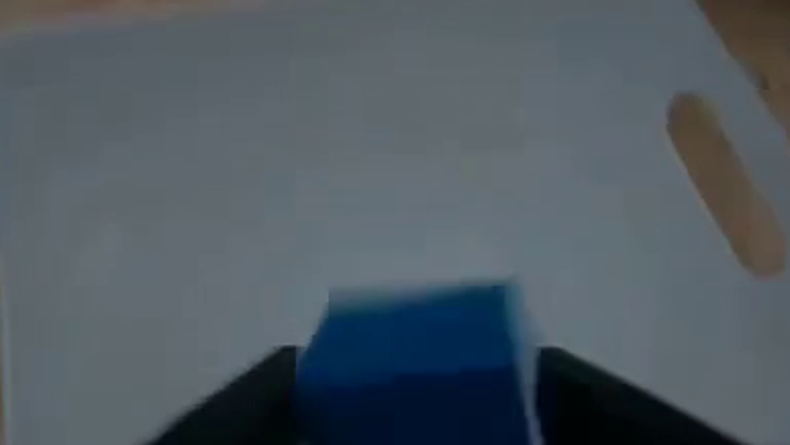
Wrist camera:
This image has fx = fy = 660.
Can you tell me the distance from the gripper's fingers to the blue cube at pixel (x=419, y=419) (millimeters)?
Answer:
20 mm.
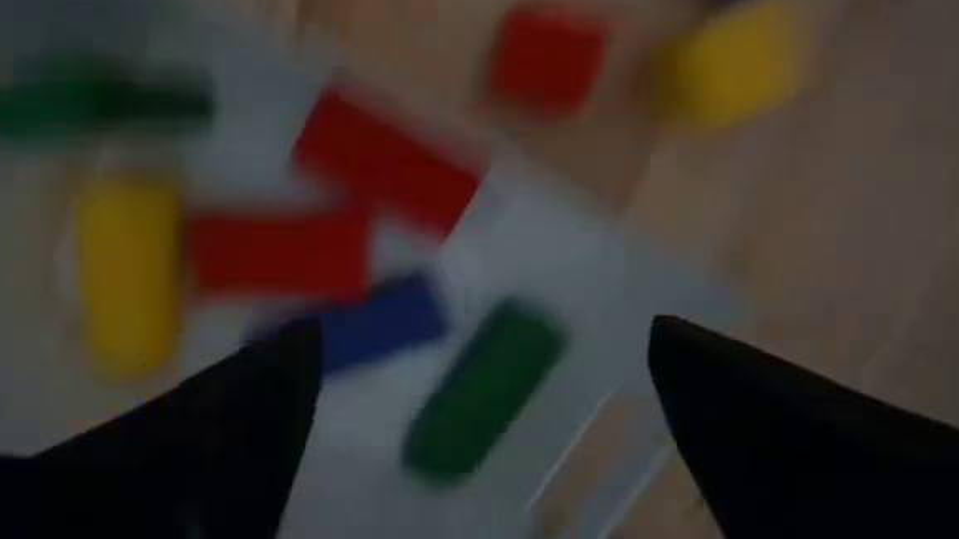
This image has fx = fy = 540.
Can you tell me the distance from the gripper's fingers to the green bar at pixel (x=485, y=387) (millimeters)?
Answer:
104 mm.
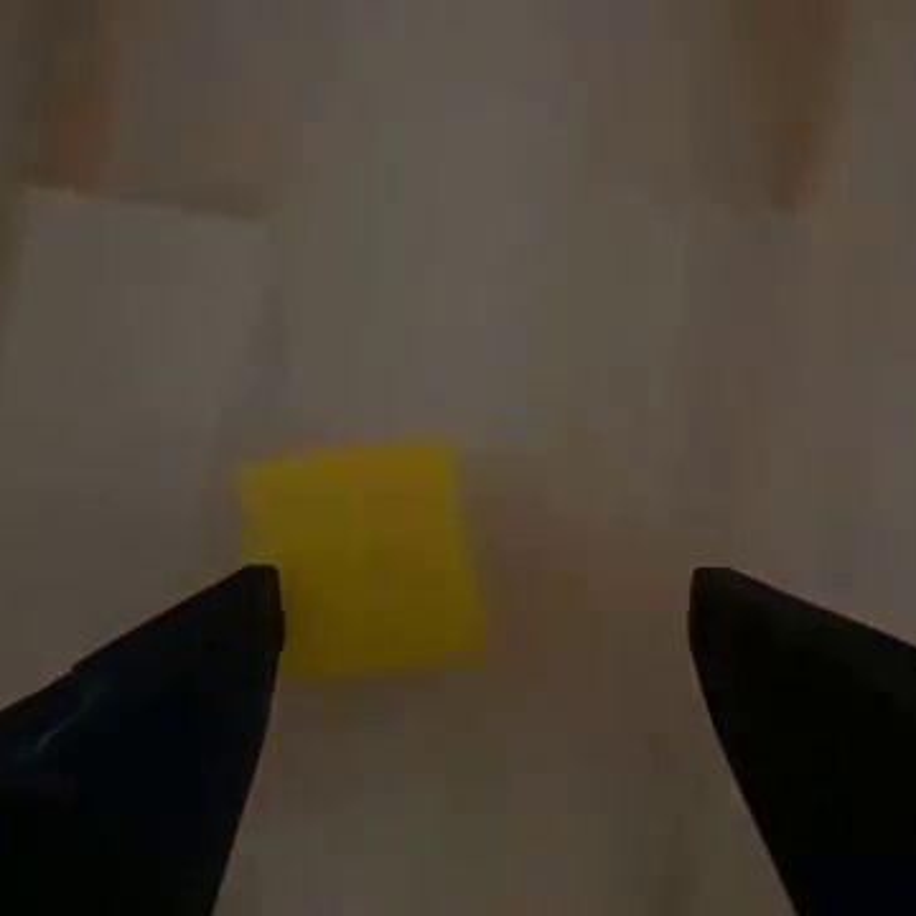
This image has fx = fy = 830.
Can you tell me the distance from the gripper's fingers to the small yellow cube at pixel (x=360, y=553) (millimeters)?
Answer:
19 mm.
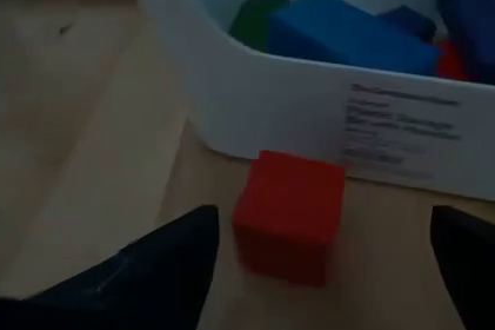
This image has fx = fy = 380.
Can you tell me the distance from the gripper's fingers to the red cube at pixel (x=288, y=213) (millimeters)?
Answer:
12 mm.
